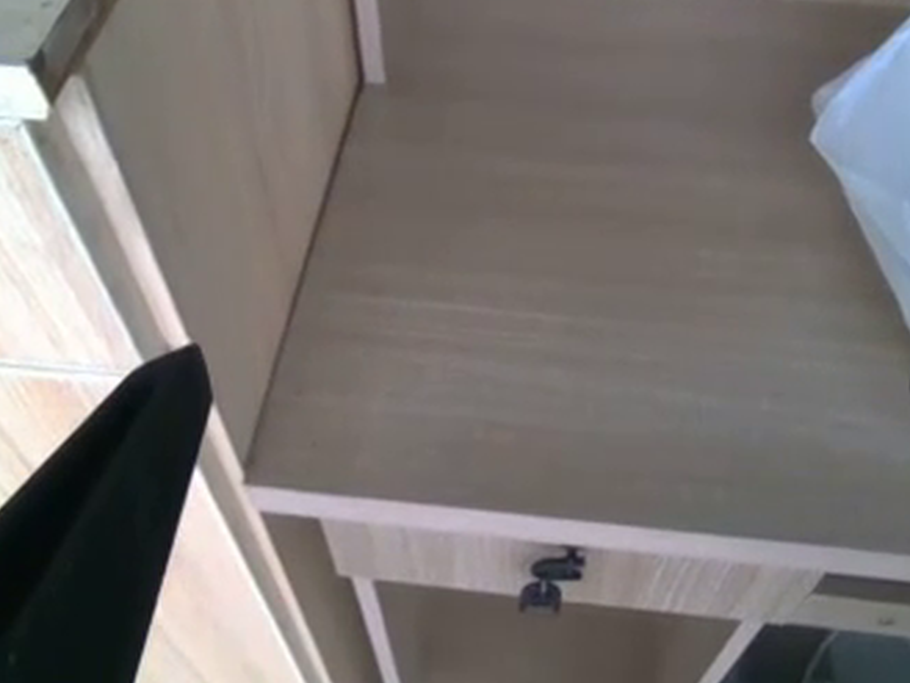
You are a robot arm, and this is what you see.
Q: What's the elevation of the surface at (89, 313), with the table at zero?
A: 14.9 centimeters
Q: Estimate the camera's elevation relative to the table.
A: 40.8 centimeters
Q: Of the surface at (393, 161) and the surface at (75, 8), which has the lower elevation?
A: the surface at (393, 161)
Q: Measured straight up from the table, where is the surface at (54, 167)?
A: 21.5 centimeters
